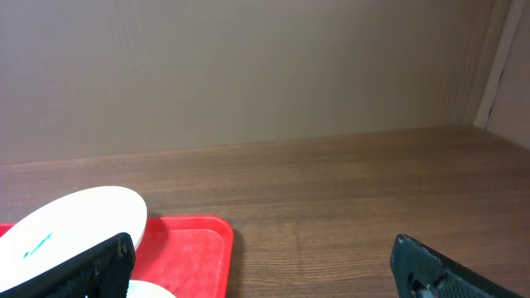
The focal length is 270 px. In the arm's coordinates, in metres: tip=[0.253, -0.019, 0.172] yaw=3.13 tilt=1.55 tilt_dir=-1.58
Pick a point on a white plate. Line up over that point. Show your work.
White plate: pixel (71, 223)
Going straight down, the gripper lands: below the picture
Error right in the picture: about -0.286 m
Error up in the picture: about 0.222 m
Picture right, in the arm's axes = (cos(yaw), sin(yaw)) = (cos(3.13), sin(3.13)) = (-1.000, 0.012)
Picture up, in the arm's axes = (-sin(yaw), cos(yaw)) = (-0.012, -1.000)
Move = error right * picture right + error up * picture up = -0.286 * (-1.000, 0.012) + 0.222 * (-0.012, -1.000) = (0.283, -0.225) m
Target = tip + move = (0.253, -0.019) + (0.283, -0.225) = (0.536, -0.244) m
Distance to move = sqrt(0.283^2 + (-0.225)^2) = 0.362 m
Lined up to begin with (within 0.02 m)? 0.362 >= 0.02, so no
